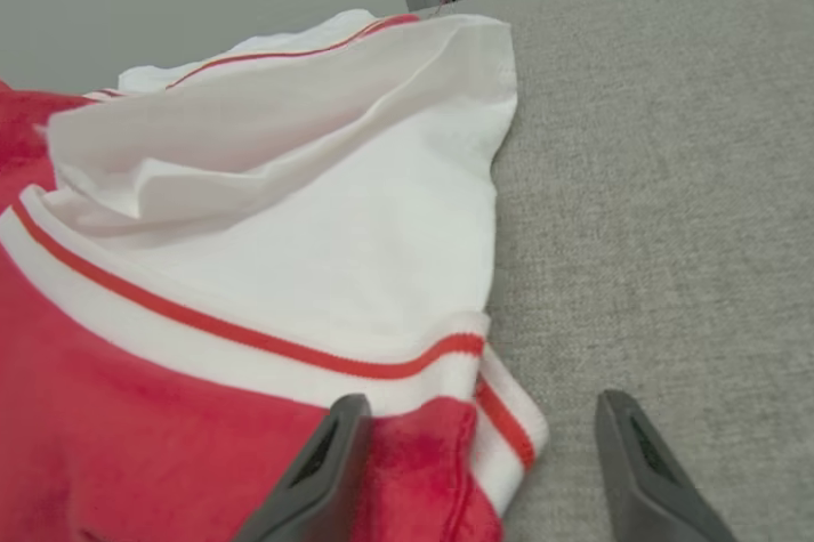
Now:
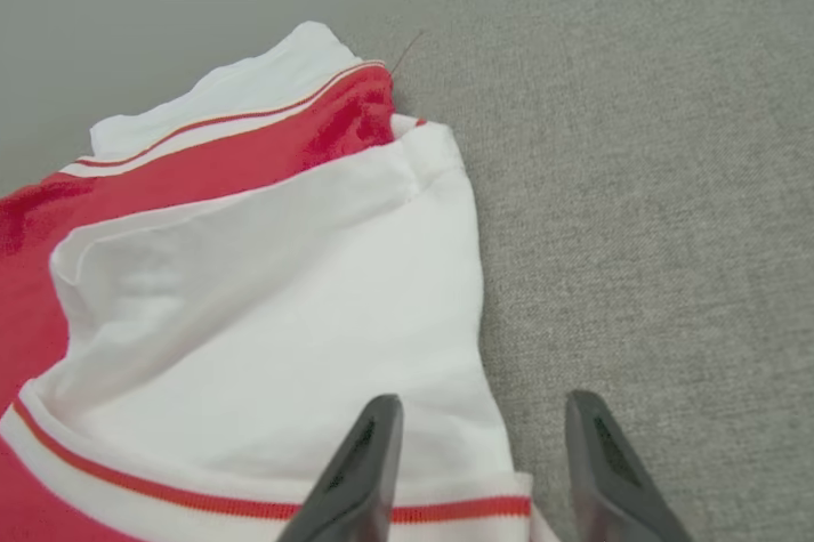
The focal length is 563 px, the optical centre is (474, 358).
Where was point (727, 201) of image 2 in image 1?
out of view
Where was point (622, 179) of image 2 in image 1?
[784, 409]
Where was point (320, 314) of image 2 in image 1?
out of view
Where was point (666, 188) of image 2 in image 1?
out of view
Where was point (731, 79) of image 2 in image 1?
out of view
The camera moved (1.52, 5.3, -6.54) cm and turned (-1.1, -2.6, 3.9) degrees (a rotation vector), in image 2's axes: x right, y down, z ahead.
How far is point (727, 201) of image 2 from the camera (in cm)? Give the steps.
Same point in image 1: out of view, so can't triangulate
Estimated depth ≈ 14.3 cm
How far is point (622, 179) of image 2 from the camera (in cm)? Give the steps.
Same point in image 1: (784, 409)
Lens distortion: small
With the camera's turn undone = (784, 409) rotated by (1.1, 2.6, -3.9) degrees = (820, 377)
Parallax in x = 820 - 622 = 198 px
Pixels from centre = 820 - 474 = 346 px
Depth = (focal length · move right - pixels from centre · move ahead) / parallax = (563 · 1.52 - 346 · (-6.54)) / 198 = (855.76 - (-2262.84)) / 198 = 3118.6 / 198 = 15.8 cm
